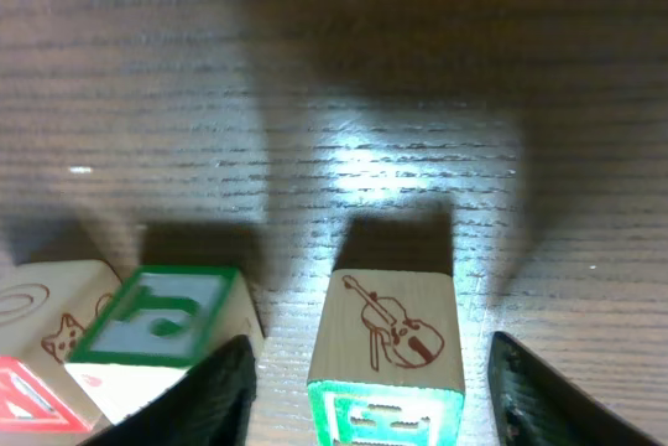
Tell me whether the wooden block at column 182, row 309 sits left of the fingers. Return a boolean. True
